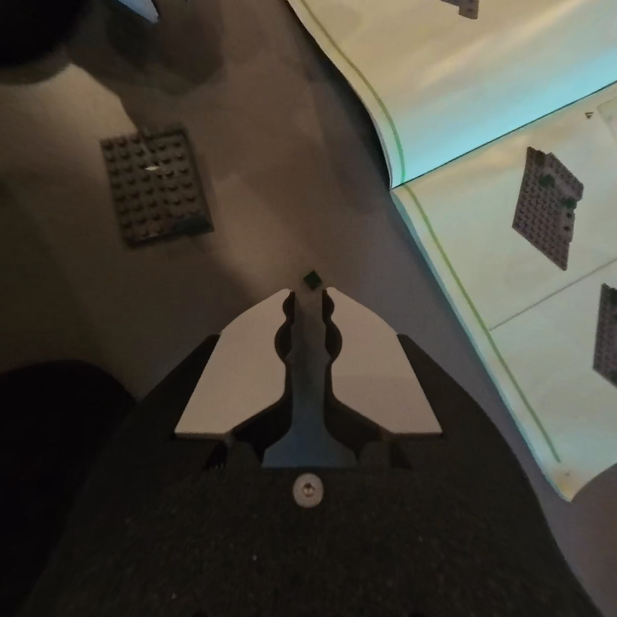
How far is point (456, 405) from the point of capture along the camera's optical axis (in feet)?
0.230

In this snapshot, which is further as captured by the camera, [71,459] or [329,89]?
[329,89]

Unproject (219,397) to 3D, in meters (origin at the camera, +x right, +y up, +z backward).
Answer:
(-0.025, -0.025, -0.072)

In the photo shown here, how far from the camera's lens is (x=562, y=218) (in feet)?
0.524

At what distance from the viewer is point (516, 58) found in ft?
0.483

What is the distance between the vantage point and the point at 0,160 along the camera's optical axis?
149 millimetres

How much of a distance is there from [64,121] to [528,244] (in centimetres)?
28.7

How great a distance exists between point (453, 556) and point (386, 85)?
0.193 metres

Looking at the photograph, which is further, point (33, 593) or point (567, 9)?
point (567, 9)

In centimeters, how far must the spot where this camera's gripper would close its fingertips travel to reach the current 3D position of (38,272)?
15.1

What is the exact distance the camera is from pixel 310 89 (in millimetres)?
164

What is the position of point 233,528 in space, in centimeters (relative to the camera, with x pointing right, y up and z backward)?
(-1.3, -3.8, -4.5)

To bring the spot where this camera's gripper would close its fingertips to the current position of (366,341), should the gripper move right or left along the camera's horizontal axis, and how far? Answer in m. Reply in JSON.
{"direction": "right", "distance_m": 0.020}

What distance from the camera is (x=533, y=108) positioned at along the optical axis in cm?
15.8

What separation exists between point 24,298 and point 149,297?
67 mm

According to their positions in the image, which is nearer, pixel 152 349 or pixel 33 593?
pixel 33 593

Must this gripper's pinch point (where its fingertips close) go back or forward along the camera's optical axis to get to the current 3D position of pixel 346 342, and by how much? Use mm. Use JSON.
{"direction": "back", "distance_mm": 53}

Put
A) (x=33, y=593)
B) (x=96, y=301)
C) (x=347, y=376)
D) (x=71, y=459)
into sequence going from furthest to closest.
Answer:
(x=96, y=301), (x=71, y=459), (x=347, y=376), (x=33, y=593)

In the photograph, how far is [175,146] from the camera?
14.4cm

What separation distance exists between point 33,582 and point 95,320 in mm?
115

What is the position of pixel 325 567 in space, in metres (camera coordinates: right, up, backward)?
(0.003, -0.041, -0.041)

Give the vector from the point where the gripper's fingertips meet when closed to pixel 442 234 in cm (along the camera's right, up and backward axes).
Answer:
(8.0, 3.6, -1.0)

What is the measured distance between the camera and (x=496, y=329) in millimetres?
152

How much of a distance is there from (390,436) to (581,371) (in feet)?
0.545

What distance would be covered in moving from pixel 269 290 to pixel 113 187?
10.9 centimetres

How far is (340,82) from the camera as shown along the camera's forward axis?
16.5 centimetres

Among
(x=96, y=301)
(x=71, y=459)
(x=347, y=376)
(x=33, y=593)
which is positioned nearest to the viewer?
(x=33, y=593)
